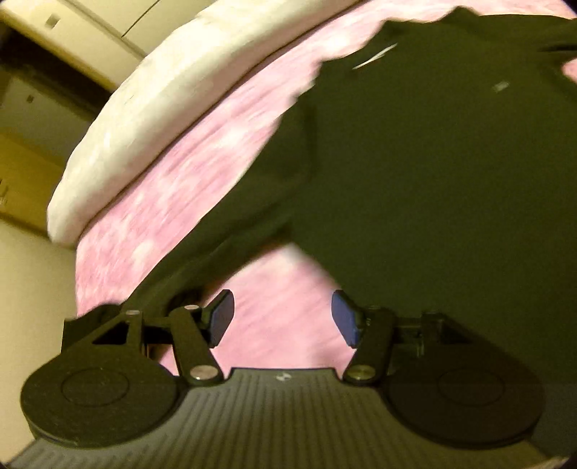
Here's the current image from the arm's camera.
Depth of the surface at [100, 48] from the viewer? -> approximately 97.1 cm
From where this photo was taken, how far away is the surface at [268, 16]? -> approximately 38.7 cm
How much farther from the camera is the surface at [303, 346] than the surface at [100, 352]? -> approximately 19.7 cm
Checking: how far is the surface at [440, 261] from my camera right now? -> approximately 21.6 cm
